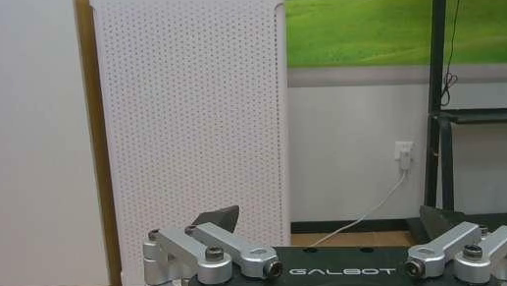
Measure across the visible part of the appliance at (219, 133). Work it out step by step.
Physical size ≈ 55.3 cm
Edges: (107, 137), (287, 132)
Size in the image = √((287 − 107)² + (137 − 132)²) = 180 px
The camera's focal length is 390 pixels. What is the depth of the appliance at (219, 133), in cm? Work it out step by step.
Depth = focal length × physical size / size in the image = 390 × 55.3 / 180 = 119.8 cm
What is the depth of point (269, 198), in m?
1.231
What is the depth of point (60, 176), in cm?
121.8
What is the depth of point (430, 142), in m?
1.615
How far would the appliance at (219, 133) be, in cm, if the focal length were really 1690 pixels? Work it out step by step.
Depth = focal length × physical size / size in the image = 1690 × 55.3 / 180 = 519.2 cm
